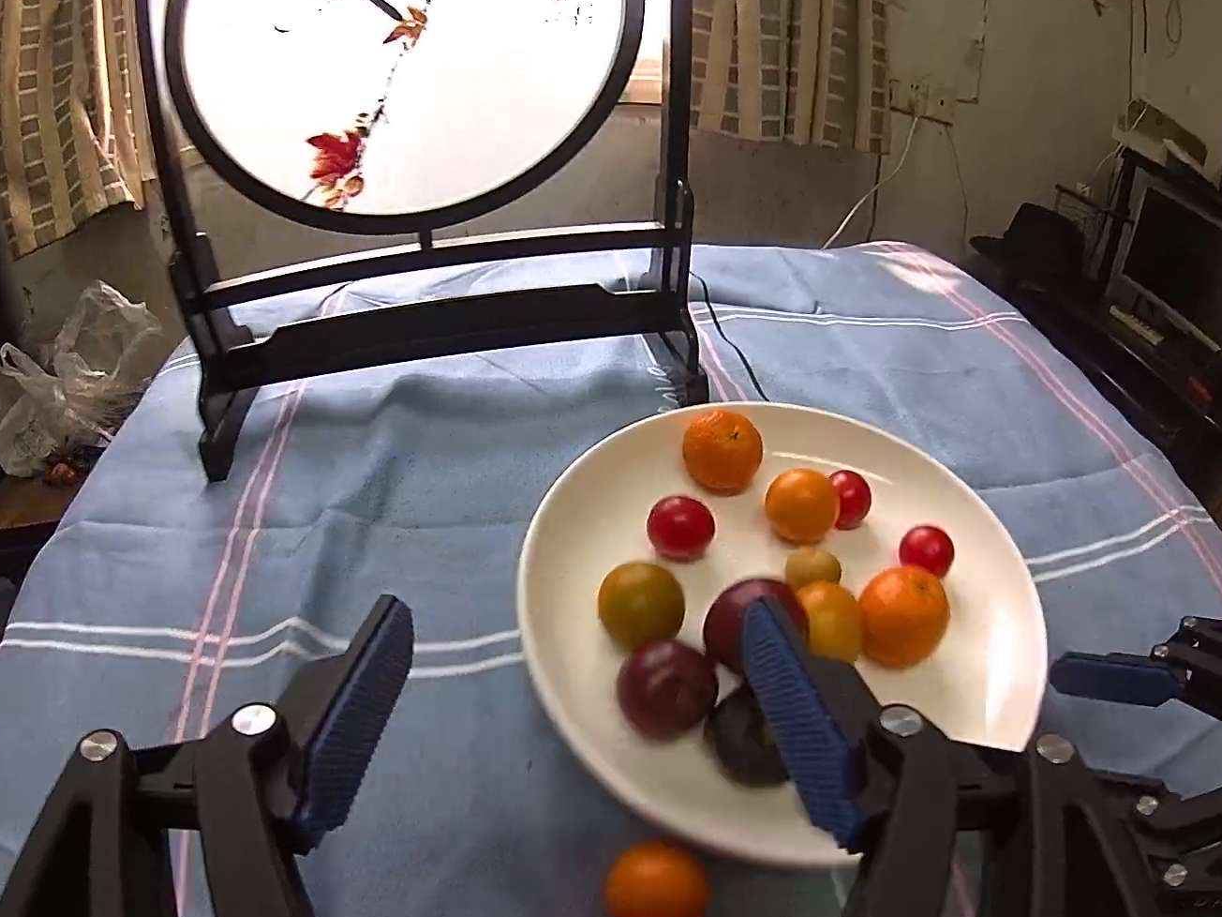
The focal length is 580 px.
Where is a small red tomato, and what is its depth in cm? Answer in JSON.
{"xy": [680, 526], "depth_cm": 26.5}
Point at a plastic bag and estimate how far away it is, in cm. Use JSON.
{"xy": [93, 391], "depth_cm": 72.1}
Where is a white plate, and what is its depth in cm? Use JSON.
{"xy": [977, 687], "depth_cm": 20.4}
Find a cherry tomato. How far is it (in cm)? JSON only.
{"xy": [853, 488], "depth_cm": 27.9}
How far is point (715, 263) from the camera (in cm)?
58.2
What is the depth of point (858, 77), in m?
0.730
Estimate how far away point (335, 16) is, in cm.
23.9
